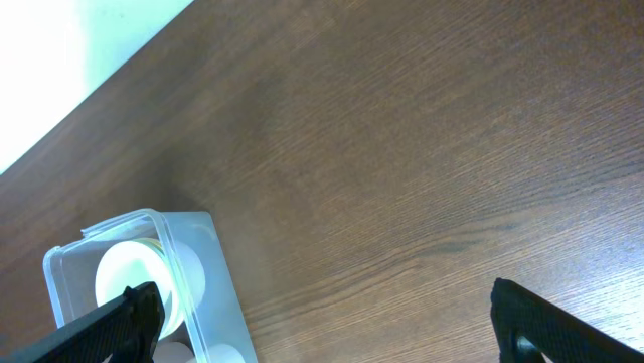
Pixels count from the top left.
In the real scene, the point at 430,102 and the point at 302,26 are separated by 6.8 in, point to point.
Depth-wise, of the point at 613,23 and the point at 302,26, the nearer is the point at 613,23.
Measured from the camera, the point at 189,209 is 17.0 in away.
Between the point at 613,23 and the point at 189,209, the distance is 19.0 in.
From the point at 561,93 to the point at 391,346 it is 11.6 in.
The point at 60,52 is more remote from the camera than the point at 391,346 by 3.1 in.
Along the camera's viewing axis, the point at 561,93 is 11.5 in out.
